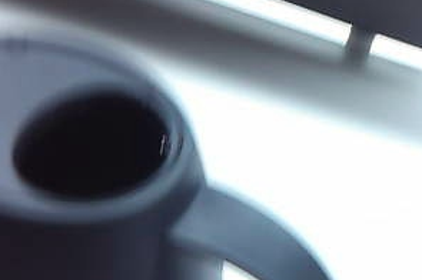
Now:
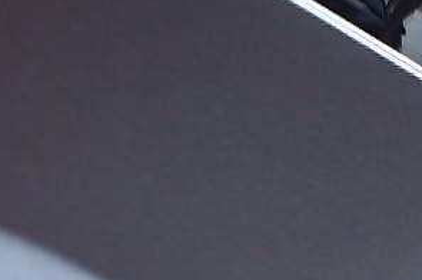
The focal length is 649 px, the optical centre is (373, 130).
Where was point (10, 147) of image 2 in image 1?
out of view
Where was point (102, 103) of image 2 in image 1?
out of view
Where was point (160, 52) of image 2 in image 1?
out of view
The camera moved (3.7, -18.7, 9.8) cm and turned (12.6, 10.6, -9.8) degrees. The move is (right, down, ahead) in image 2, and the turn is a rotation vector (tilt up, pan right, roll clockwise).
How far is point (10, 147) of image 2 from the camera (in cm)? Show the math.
Match in image 1: out of view, so can't triangulate
Estimated depth ≈ 37.4 cm
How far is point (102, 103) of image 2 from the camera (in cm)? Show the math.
Match in image 1: out of view, so can't triangulate
Estimated depth ≈ 36.5 cm
